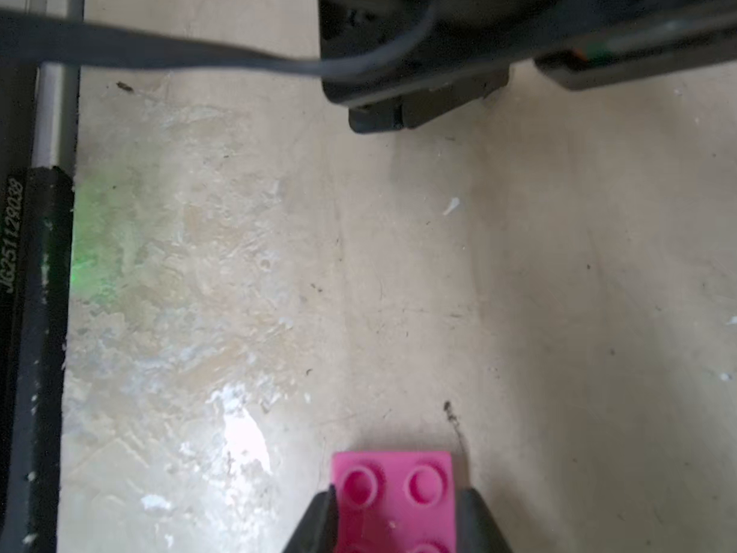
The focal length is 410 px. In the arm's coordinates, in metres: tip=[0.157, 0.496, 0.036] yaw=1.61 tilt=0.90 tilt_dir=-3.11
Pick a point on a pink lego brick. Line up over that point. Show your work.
Pink lego brick: at (395, 529)
Going straight down, the gripper lands at: (394, 513)
Error right in the picture ≈ 0.001 m
Error up in the picture ≈ -0.003 m
Picture right, in the arm's axes = (cos(yaw), sin(yaw)) = (cos(1.61), sin(1.61)) = (-0.039, 0.999)
Picture up, in the arm's axes = (-sin(yaw), cos(yaw)) = (-0.999, -0.039)
Move = error right × picture right + error up × picture up = 0.001 × (-0.039, 0.999) + (-0.003) × (-0.999, -0.039) = (0.003, 0.001) m
Goal = tip + move = (0.157, 0.496) + (0.003, 0.001) = (0.160, 0.497) m
Distance to move = √(0.003² + 0.001²) = 0.003 m
Lined up already (within 0.02 m)? 0.003 < 0.02, so yes
